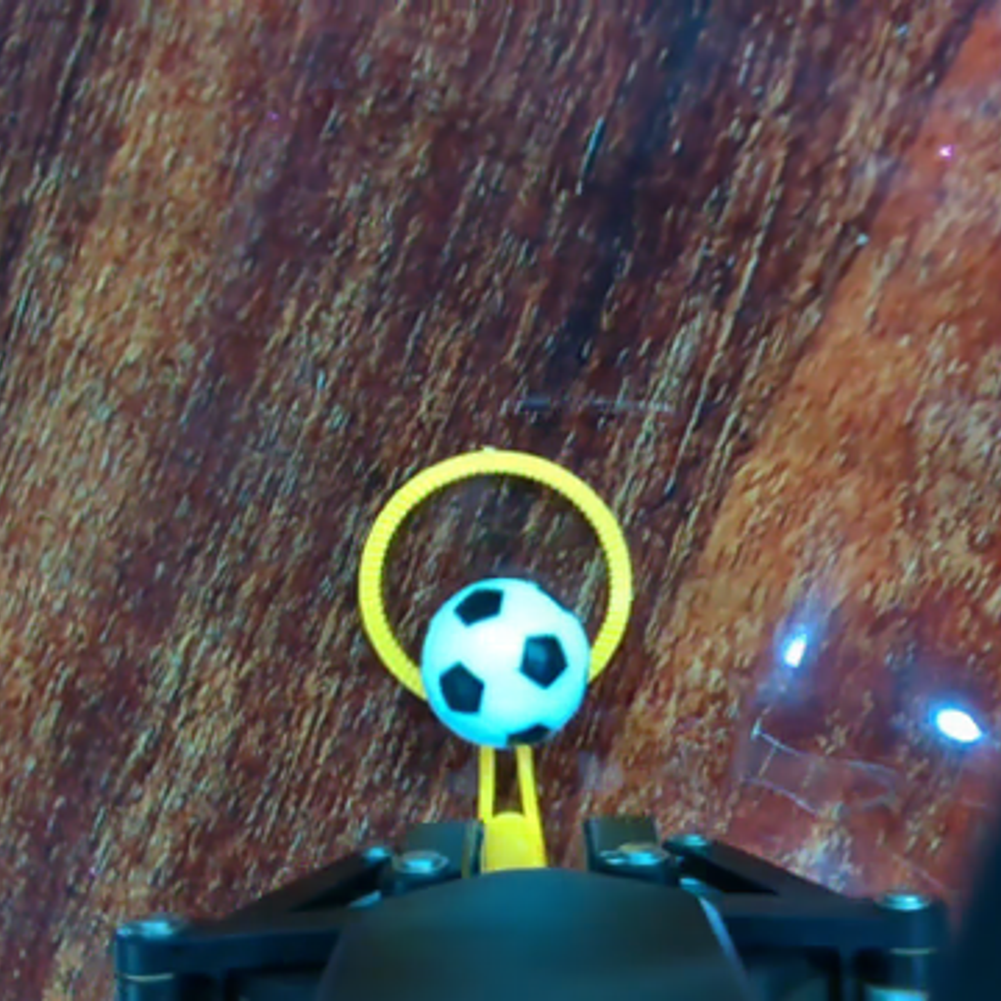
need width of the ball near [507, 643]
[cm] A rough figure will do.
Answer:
3
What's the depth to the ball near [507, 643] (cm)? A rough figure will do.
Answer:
25
